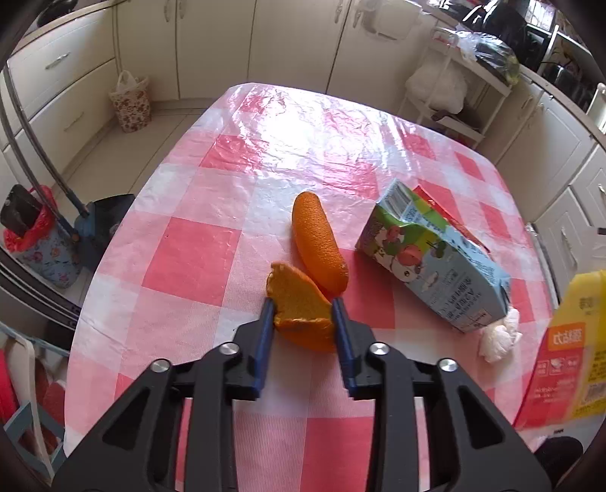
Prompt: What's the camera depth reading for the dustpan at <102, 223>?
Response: Roughly 21.1 inches.

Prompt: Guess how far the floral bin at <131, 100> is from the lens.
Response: Roughly 27.4 inches.

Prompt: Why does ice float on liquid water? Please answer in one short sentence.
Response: Ice floats because it is less dense than liquid water.

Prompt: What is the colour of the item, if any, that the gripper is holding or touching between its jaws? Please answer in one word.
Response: Orange

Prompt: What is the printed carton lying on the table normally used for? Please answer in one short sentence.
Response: It is normally used to hold a drink.

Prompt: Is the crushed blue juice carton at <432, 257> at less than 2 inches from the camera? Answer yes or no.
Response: No.

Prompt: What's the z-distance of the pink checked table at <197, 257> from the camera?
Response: Roughly 5.4 inches.

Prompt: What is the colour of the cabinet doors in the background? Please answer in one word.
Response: White

